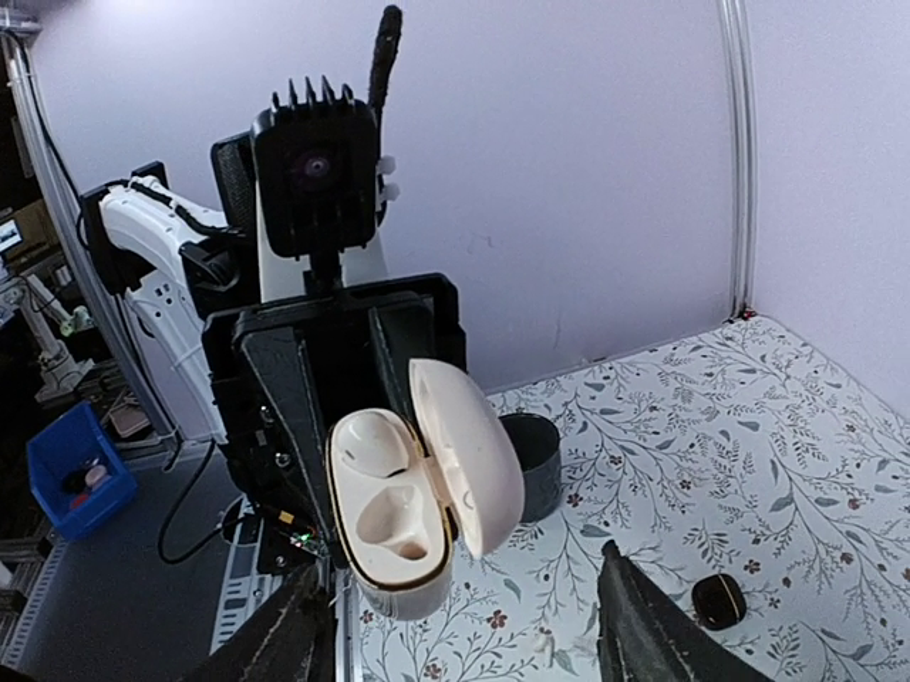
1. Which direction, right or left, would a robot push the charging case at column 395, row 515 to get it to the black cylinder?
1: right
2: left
1
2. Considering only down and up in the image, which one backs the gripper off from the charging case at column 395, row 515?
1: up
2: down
2
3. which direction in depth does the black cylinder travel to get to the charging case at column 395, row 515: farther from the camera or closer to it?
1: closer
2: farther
1
